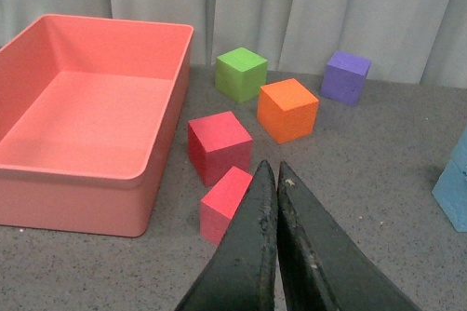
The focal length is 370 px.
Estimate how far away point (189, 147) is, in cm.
47.9
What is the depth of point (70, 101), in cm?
57.3
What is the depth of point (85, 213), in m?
0.359
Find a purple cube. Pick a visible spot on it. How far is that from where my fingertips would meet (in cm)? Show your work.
Where the fingertips would meet: at (271, 174), depth ~ 10.2 cm
Purple cube: at (347, 69), depth ~ 59.1 cm
Forward = object depth - fingertip depth = 59.1 - 10.2 = 48.9 cm
Right of the fingertips ~ 17.1 cm
Down from the fingertips ~ -7.8 cm
Distance = sqrt(forward**2 + right**2 + down**2) = sqrt(48.9**2 + 17.1**2 + (-7.8)**2) = 52.4 cm
